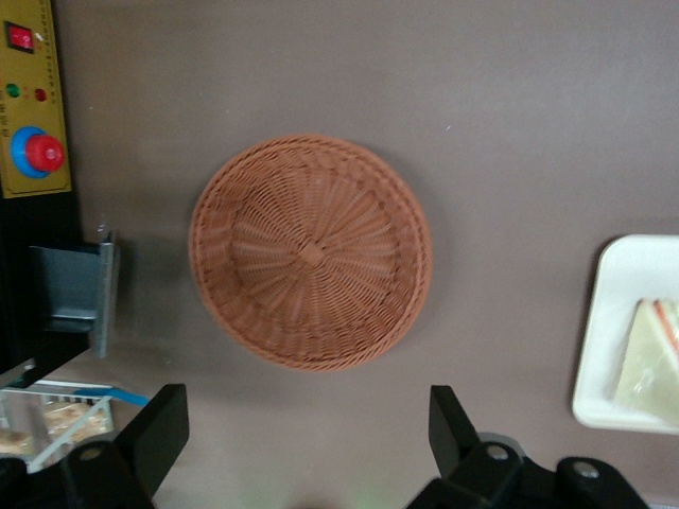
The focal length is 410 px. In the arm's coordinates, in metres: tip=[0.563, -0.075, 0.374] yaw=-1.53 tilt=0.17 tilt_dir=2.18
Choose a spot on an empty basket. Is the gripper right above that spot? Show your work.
Empty basket: pixel (310, 248)
Spot straight below the gripper: (371, 228)
Offset right in the picture ≈ -0.077 m
Offset up in the picture ≈ -0.026 m
Picture right, in the arm's axes = (cos(yaw), sin(yaw)) = (cos(-1.53), sin(-1.53)) = (0.041, -0.999)
Picture up, in the arm's axes = (-sin(yaw), cos(yaw)) = (0.999, 0.041)
Move = offset right × picture right + offset up × picture up = -0.077 × (0.041, -0.999) + (-0.026) × (0.999, 0.041) = (-0.029, 0.076) m
Target = tip + move = (0.563, -0.075) + (-0.029, 0.076) = (0.534, 0.001) m
Length of the move = √((-0.029)² + 0.076²) = 0.081 m
Lined up (within 0.02 m)? 0.081 ≥ 0.02, so no
